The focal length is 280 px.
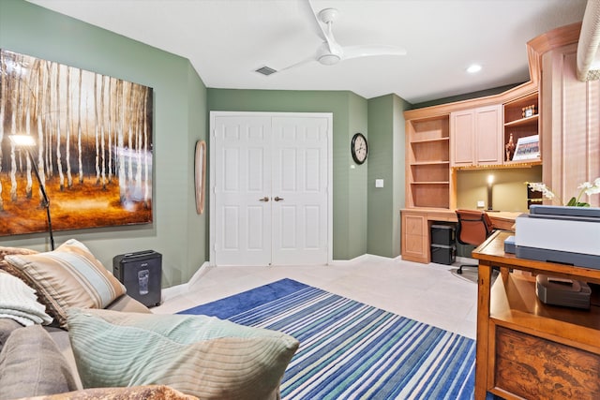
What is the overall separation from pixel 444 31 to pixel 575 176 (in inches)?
66.1

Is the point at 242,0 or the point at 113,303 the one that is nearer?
the point at 113,303

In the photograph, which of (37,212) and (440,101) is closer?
(37,212)

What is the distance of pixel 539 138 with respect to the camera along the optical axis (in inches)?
120

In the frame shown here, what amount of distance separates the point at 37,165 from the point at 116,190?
0.58 metres

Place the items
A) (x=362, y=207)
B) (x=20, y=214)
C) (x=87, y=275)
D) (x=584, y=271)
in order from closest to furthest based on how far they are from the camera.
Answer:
1. (x=584, y=271)
2. (x=87, y=275)
3. (x=20, y=214)
4. (x=362, y=207)

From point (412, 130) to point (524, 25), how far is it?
7.53ft

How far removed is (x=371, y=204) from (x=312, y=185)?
1109mm

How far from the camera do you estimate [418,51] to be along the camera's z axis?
9.91 feet

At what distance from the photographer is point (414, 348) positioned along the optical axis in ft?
6.65

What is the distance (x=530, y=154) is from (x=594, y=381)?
10.6 feet

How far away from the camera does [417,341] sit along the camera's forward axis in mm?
2111

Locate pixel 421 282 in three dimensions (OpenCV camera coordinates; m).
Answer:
(1.51, 1.02, 3.46)

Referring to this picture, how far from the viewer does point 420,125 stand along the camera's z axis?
4.82 meters

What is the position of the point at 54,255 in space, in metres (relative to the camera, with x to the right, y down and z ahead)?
(-1.30, 0.29, 1.48)

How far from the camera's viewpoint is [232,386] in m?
0.48

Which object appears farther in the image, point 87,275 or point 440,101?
point 440,101

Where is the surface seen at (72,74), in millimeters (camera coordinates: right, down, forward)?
(-1886, -1042, 2316)

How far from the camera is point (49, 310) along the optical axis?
130 centimetres

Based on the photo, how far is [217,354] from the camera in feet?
1.65

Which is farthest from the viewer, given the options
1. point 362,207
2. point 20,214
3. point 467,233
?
point 362,207

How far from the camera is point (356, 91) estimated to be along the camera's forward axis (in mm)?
4316

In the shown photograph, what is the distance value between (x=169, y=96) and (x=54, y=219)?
160cm
